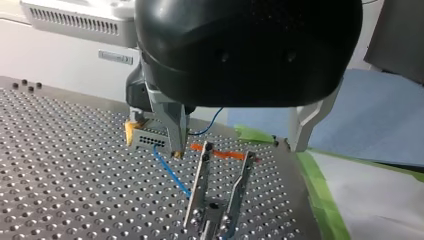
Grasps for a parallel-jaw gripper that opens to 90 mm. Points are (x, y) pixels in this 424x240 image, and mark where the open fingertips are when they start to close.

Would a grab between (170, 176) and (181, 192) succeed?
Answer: No

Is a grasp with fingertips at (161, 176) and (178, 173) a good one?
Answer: Yes

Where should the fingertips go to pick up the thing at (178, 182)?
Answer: [[161, 180], [182, 177]]

